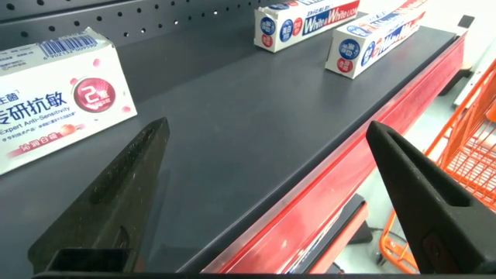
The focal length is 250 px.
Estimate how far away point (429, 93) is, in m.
0.313
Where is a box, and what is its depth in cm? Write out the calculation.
Pixel: (66, 99)
Edge pixels: (35, 44), (68, 144)
Size in the image = sqrt((68 - 35)^2 + (144 - 44)^2) = 105 px
Physical size: about 7.9 cm
Depth = focal length * physical size / size in the image = 250 * 7.9 / 105 = 18.8 cm
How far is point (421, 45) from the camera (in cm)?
33.8
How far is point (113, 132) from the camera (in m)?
0.217
